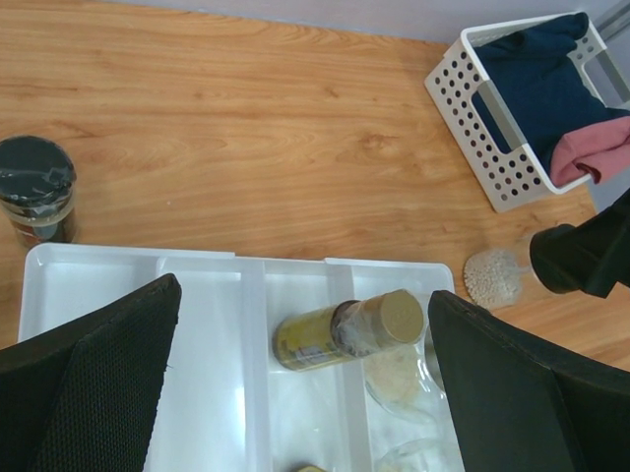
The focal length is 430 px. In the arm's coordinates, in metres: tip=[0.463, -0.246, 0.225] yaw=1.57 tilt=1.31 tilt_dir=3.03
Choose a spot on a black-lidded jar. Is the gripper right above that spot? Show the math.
Black-lidded jar: at (29, 174)
Spot straight below the gripper: (200, 362)
Error right in the picture ≈ -0.117 m
Error up in the picture ≈ 0.072 m
Picture right, in the arm's axes = (cos(yaw), sin(yaw)) = (cos(1.57), sin(1.57)) = (0.001, 1.000)
Picture up, in the arm's axes = (-sin(yaw), cos(yaw)) = (-1.000, 0.001)
Move = error right * picture right + error up * picture up = -0.117 * (0.001, 1.000) + 0.072 * (-1.000, 0.001) = (-0.072, -0.117) m
Goal = tip + move = (0.463, -0.246) + (-0.072, -0.117) = (0.391, -0.363) m
Length of the move = sqrt((-0.072)^2 + (-0.117)^2) = 0.137 m
Lined up (within 0.02 m)? 0.137 >= 0.02, so no
